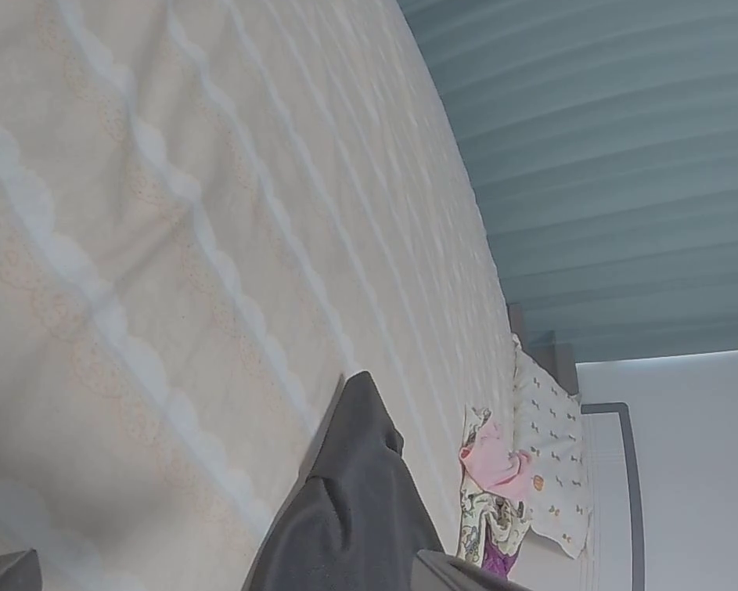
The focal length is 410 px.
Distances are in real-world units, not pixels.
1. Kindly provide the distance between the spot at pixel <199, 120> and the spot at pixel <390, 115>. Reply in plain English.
The direct distance between the spot at pixel <199, 120> and the spot at pixel <390, 115> works out to 43.7 centimeters.
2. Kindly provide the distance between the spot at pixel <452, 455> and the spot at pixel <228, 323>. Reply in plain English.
The direct distance between the spot at pixel <452, 455> and the spot at pixel <228, 323> works out to 48.8 centimeters.
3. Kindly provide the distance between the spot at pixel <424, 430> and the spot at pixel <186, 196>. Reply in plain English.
The direct distance between the spot at pixel <424, 430> and the spot at pixel <186, 196> works out to 38.2 centimeters.
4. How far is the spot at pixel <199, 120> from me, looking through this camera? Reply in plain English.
In camera coordinates, the spot at pixel <199, 120> has a depth of 20.2 centimeters.
